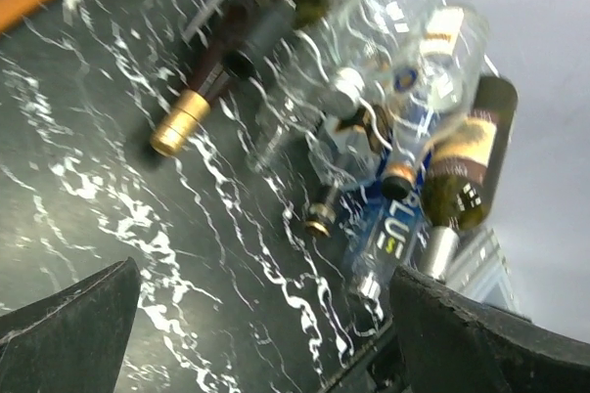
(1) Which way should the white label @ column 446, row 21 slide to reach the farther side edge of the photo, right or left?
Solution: left
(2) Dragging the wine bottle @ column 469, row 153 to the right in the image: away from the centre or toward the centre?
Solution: away from the centre
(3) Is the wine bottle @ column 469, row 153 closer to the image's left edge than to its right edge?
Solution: no
